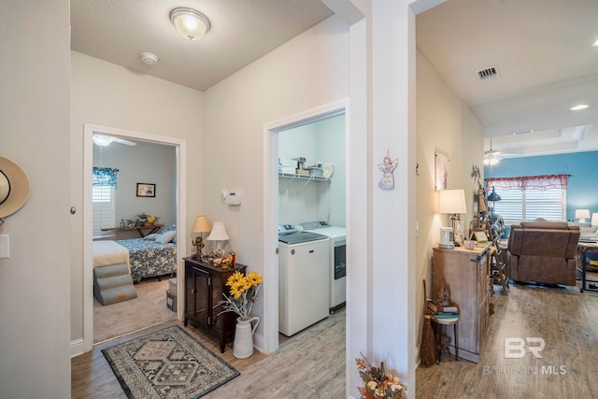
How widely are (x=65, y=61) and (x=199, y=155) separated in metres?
2.08

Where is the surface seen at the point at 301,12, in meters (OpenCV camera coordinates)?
(0.02, -1.39, 1.96)

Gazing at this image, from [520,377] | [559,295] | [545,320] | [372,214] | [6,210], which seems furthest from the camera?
[559,295]

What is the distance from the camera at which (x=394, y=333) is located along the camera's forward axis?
1.58 m

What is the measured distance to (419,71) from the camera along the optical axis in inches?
91.1

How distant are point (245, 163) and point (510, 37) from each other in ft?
8.34

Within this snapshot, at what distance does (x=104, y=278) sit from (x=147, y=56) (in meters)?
3.11

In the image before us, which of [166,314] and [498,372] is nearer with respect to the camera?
[498,372]

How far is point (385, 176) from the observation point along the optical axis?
161 cm

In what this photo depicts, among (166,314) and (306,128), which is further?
(306,128)

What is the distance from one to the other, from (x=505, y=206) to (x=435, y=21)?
7.58 metres

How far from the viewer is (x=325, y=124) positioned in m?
4.22

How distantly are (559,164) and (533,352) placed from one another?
6.65 meters

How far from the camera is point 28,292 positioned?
1.10 metres

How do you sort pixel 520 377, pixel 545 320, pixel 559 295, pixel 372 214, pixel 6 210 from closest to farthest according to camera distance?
pixel 6 210
pixel 372 214
pixel 520 377
pixel 545 320
pixel 559 295

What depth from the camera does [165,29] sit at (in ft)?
7.04

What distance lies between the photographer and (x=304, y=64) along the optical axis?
219 cm

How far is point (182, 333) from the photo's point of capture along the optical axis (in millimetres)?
2777

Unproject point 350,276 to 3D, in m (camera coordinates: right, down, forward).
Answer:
(0.34, 0.51, 1.74)

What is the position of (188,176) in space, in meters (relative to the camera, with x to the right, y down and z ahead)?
(-1.33, -0.28, 3.16)

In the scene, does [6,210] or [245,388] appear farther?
[245,388]

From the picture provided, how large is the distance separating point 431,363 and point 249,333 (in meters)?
1.59

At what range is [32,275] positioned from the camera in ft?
3.65
